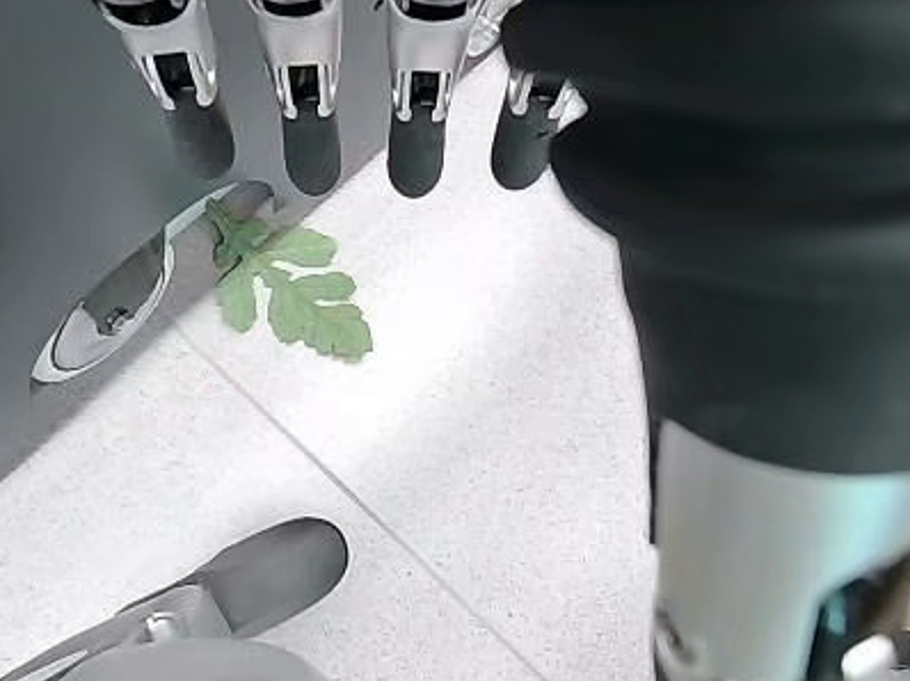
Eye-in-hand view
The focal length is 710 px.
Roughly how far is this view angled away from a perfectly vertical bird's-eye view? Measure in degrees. 30
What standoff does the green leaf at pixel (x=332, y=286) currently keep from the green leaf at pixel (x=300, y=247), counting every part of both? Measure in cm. 0.9
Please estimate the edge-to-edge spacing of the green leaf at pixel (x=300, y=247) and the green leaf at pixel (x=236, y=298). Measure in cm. 2.1
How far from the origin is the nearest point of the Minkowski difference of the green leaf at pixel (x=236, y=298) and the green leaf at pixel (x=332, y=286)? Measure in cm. 3.9
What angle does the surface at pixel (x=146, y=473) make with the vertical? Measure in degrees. 90
